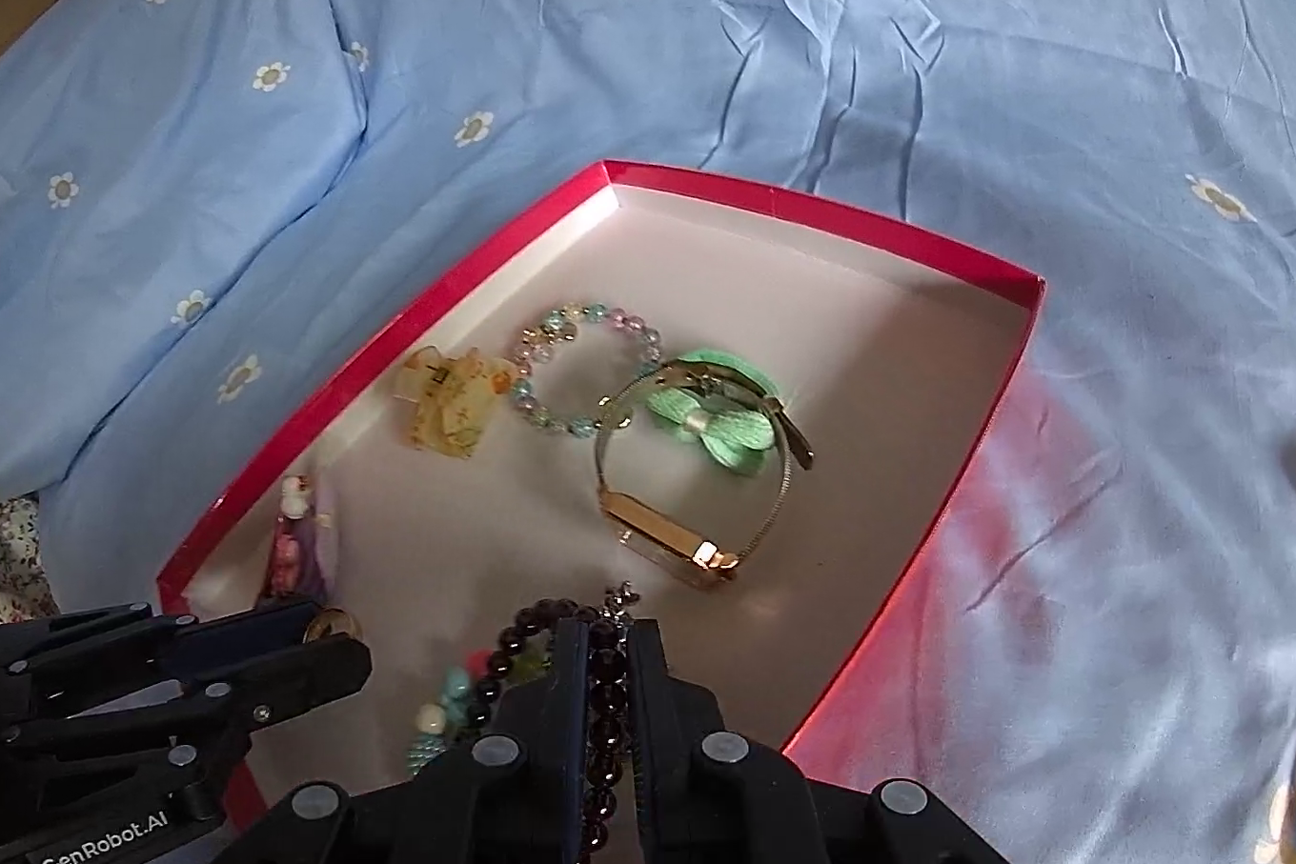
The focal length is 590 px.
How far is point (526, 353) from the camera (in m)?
0.227
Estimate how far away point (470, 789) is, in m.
0.067
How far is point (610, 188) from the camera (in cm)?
26.7
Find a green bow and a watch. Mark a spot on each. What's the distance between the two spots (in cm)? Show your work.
Green bow: at (739, 434), depth ≈ 16.0 cm
Watch: at (659, 537), depth ≈ 14.2 cm
Offset across the image ≈ 3.6 cm
Depth offset = 16.0 - 14.2 = 1.8 cm
Total distance = sqrt(offset across the image^2 + depth offset^2) = sqrt(3.6^2 + 1.8^2) = 4.0 cm
